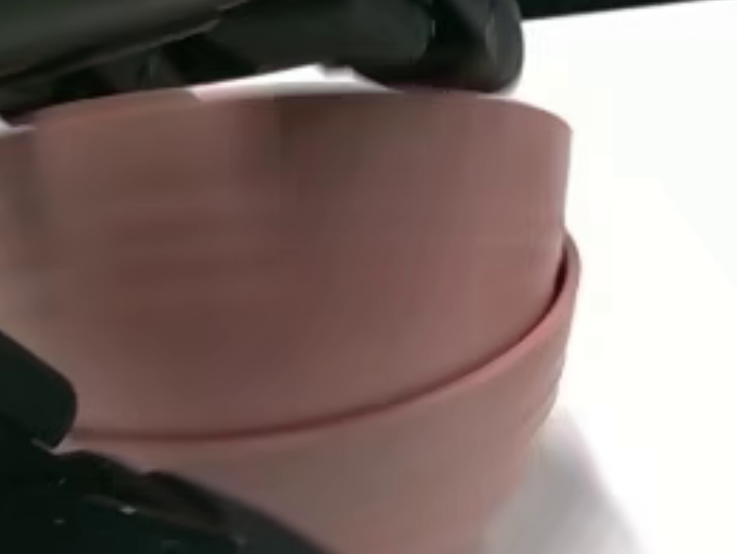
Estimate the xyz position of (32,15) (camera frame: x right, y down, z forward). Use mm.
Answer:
(-23, -18, 74)

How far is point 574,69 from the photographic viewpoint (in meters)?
0.509

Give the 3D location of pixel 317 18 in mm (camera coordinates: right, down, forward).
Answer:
(-6, -28, 121)

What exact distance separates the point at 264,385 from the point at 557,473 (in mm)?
121

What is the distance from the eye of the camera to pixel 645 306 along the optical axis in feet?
1.059

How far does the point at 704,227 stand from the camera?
36.5cm

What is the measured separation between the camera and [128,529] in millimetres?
103

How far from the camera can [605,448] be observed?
0.267m

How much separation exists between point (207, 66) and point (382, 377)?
0.055 metres

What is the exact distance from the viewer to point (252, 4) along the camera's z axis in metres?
0.120

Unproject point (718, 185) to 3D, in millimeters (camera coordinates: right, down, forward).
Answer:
(121, -32, 393)

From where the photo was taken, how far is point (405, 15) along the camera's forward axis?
134 millimetres

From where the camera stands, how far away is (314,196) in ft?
0.490

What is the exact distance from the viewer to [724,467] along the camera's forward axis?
259 millimetres
